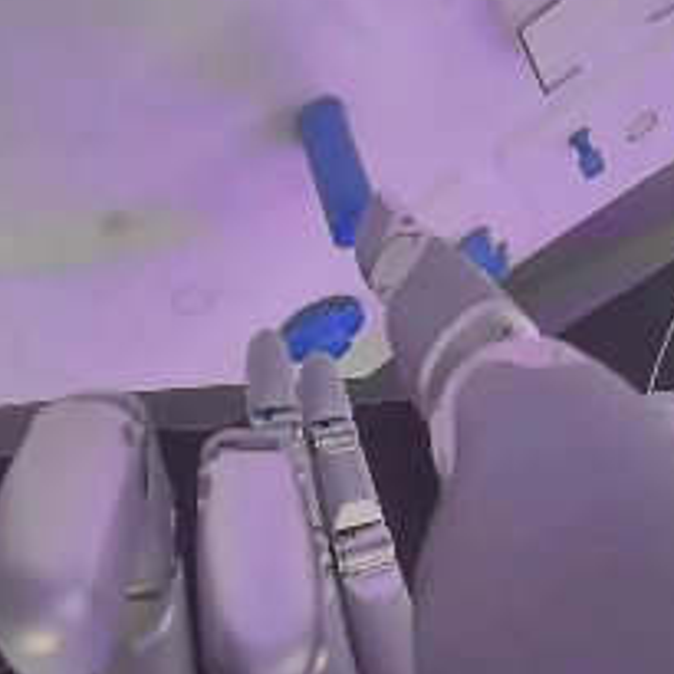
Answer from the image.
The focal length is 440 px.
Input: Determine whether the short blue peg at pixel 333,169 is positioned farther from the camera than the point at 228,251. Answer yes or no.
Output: no
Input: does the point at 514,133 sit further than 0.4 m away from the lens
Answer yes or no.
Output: no
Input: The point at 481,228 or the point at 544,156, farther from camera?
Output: the point at 481,228
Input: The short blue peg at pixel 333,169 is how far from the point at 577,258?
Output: 0.357 m
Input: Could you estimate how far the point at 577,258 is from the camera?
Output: 0.402 m
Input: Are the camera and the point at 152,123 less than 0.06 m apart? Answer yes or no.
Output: no
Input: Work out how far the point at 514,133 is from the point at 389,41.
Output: 0.091 m
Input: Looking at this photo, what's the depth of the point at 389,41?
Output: 0.144 m
